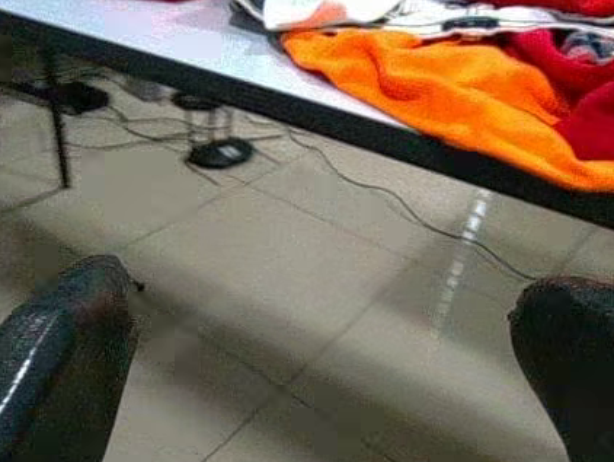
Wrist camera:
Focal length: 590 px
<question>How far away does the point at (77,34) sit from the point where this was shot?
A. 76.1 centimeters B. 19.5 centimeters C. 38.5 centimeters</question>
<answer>C</answer>
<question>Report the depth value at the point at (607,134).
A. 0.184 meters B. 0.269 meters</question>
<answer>B</answer>
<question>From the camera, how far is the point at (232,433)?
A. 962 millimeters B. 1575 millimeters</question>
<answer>A</answer>
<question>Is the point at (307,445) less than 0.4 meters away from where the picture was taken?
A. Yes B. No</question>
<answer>B</answer>
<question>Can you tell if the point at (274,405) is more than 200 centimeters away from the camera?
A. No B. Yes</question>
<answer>A</answer>
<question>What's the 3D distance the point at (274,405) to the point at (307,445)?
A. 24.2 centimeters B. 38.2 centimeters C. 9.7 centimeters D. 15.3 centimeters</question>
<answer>C</answer>
